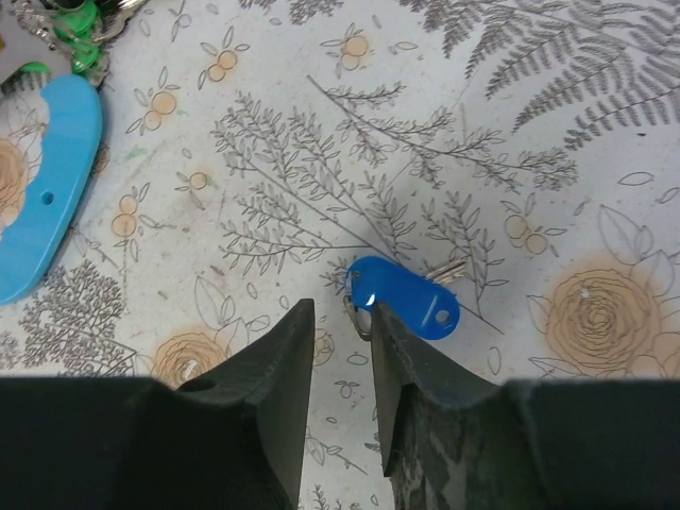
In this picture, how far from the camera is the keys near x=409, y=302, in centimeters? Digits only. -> 16.4
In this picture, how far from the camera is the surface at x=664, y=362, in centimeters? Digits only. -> 15.5
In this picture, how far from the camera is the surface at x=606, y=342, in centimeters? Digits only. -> 15.9
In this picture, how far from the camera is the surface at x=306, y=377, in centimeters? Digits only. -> 12.0
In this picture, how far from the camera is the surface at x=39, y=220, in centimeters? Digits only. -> 19.0
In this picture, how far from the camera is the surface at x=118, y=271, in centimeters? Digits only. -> 19.2
